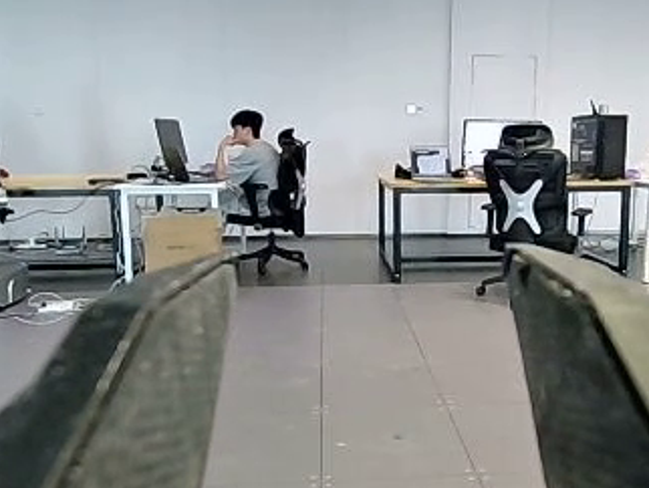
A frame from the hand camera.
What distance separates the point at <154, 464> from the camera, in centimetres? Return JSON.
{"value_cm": 7.2}
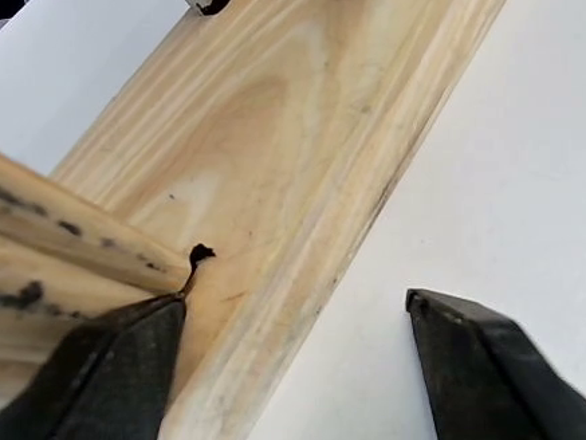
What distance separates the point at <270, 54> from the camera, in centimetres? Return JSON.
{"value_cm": 16.5}
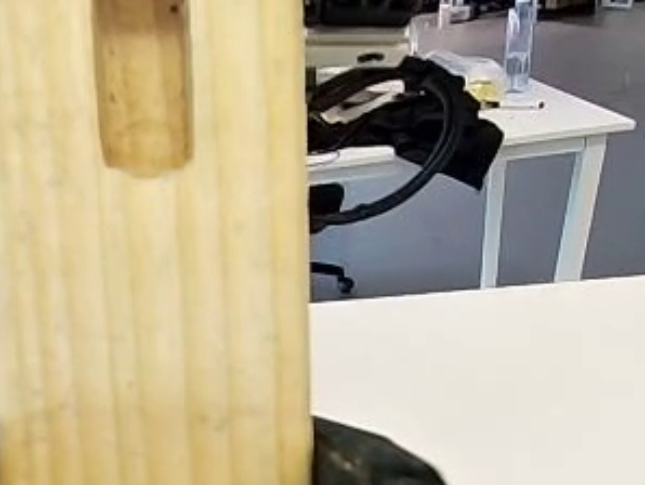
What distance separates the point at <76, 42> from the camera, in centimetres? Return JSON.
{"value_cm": 8.3}
